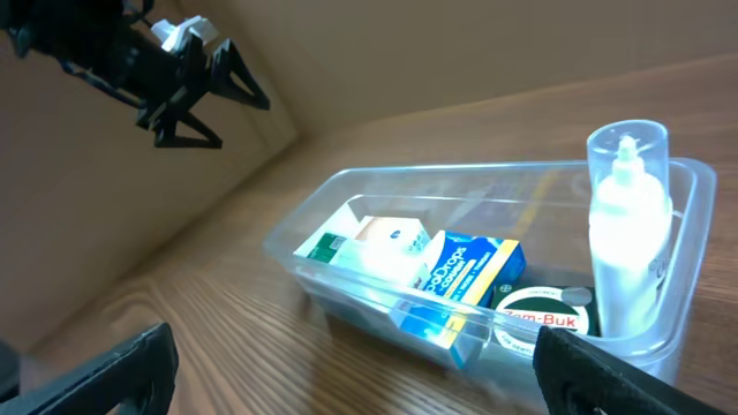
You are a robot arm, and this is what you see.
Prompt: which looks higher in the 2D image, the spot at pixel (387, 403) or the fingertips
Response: the fingertips

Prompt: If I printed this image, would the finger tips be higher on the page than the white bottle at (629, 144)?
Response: no

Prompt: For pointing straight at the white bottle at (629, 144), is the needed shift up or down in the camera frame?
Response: up

